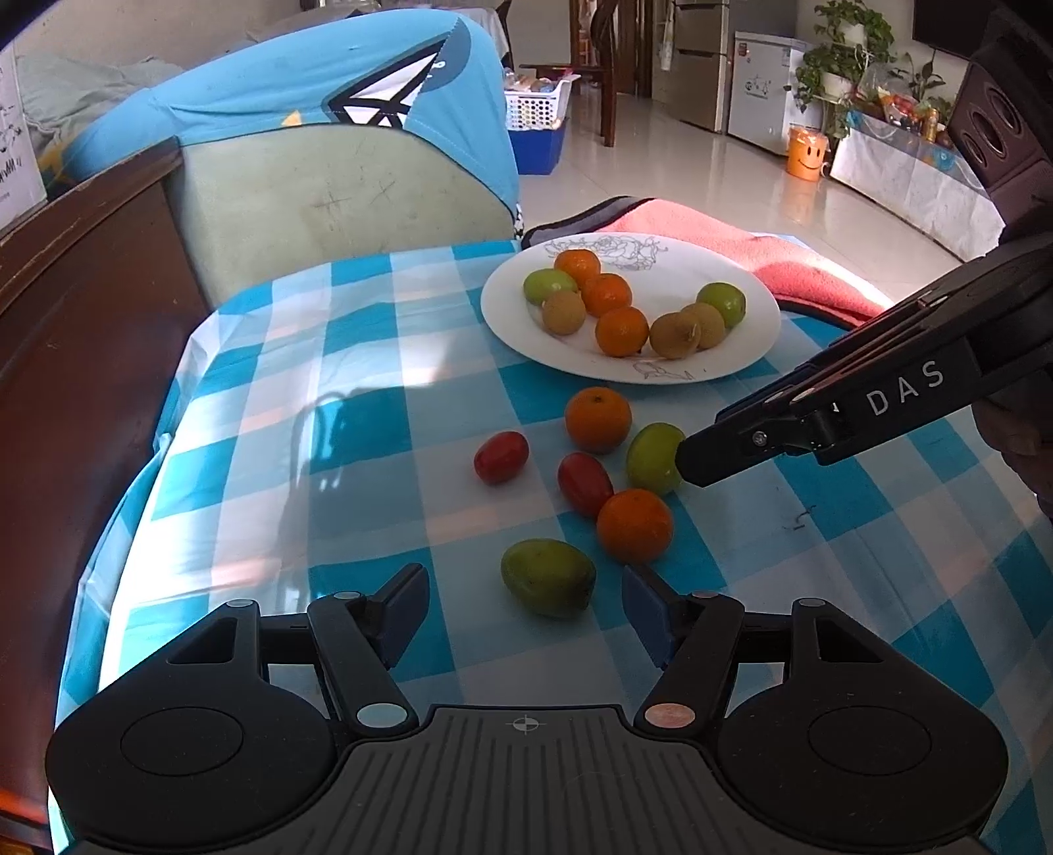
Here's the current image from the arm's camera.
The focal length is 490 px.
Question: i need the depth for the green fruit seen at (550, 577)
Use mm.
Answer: 169mm.

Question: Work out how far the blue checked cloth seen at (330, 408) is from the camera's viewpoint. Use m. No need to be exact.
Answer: 0.27m.

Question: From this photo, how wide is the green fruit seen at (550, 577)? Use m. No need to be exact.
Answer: 0.03m.

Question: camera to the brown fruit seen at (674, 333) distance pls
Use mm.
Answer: 259mm.

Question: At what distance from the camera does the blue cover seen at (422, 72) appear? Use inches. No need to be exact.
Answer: 12in.

